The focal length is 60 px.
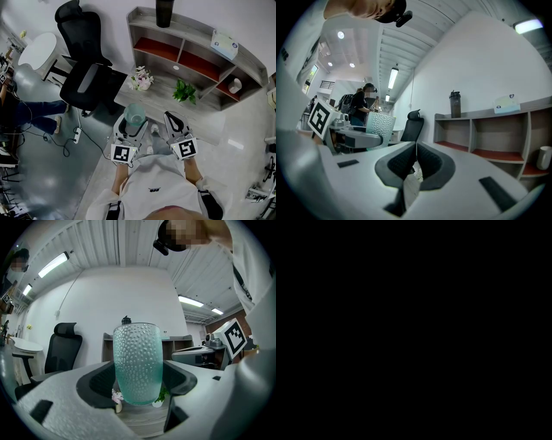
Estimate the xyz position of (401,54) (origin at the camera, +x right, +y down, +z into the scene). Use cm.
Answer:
(-36.4, -144.4, 139.4)

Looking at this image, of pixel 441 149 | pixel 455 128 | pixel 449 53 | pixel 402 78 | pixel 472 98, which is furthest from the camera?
pixel 402 78

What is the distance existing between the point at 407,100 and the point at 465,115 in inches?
63.10

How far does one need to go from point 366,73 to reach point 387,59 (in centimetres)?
452.8

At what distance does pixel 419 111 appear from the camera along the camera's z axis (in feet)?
3.66

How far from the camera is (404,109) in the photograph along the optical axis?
6.672ft

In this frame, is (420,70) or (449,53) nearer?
(449,53)

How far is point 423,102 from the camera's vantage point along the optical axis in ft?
3.43

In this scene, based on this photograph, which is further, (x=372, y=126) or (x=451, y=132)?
(x=451, y=132)

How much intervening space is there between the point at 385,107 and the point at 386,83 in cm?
169.3

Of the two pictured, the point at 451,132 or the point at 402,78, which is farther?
the point at 402,78

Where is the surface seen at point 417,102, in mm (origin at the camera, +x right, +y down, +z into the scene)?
(40, -142, 1273)

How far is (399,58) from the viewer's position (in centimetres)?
152.5

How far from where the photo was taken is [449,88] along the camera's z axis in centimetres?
63.2

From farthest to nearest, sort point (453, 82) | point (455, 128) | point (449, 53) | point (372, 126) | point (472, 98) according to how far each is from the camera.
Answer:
1. point (449, 53)
2. point (453, 82)
3. point (455, 128)
4. point (472, 98)
5. point (372, 126)

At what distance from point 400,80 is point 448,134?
2551 mm

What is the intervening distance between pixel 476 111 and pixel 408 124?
1.00 metres

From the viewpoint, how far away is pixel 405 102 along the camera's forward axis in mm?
2041

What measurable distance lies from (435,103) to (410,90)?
113.7 cm

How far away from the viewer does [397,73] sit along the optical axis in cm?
164.2

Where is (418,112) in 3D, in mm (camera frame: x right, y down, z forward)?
(42, 52, 940)

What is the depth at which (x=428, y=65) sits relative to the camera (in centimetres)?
111.7

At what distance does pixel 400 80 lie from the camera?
2.49 m
